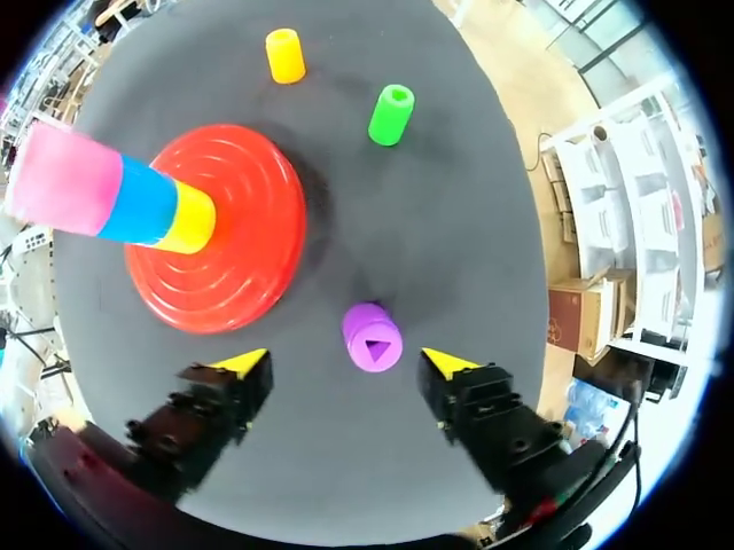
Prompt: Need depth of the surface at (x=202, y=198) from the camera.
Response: About 13.7 cm from the camera.

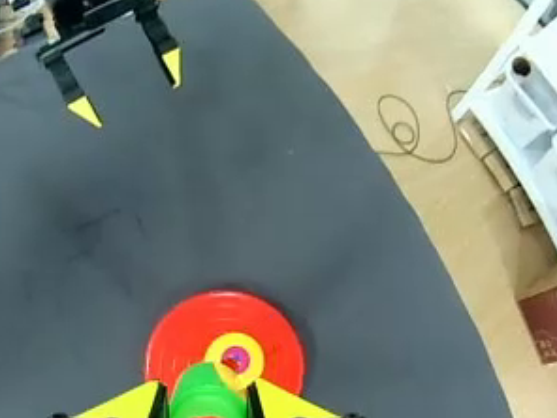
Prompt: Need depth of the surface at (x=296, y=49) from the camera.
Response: About 61.0 cm from the camera.

